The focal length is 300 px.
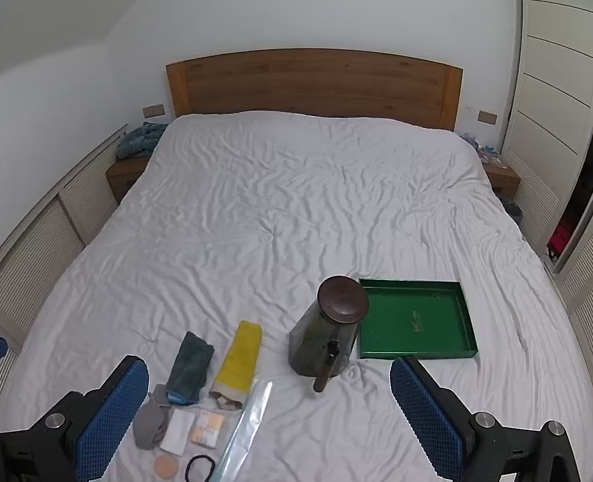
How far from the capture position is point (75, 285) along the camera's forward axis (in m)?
0.613

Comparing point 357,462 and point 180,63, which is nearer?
point 357,462

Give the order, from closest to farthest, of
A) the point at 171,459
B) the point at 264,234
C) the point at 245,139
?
the point at 171,459, the point at 264,234, the point at 245,139

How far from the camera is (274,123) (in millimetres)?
1241

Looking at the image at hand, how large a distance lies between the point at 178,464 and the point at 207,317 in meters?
0.297

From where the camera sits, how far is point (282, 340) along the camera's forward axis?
0.544 meters

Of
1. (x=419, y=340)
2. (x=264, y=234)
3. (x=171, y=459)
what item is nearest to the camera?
(x=171, y=459)

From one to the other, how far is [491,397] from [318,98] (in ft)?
4.900

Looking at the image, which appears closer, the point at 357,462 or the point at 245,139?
the point at 357,462

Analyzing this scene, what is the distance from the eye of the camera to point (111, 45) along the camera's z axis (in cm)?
120.5

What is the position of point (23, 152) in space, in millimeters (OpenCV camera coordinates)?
(-1092, -412, 812)

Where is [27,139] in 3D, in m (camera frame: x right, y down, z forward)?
(-1.089, -0.472, 0.821)

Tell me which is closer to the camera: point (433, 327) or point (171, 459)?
point (171, 459)

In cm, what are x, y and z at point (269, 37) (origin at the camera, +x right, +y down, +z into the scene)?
(-10.7, -104.1, 127.8)

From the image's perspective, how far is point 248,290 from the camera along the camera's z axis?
2.084 feet

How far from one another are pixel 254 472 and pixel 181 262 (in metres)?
0.496

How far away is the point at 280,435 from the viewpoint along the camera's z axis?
1.330 ft

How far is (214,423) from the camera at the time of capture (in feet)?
1.345

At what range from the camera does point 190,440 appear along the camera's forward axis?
382 mm

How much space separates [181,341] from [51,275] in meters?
1.052

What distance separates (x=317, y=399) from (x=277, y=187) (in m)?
0.662

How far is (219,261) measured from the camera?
69.4 centimetres

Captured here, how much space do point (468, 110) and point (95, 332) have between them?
75.63 inches
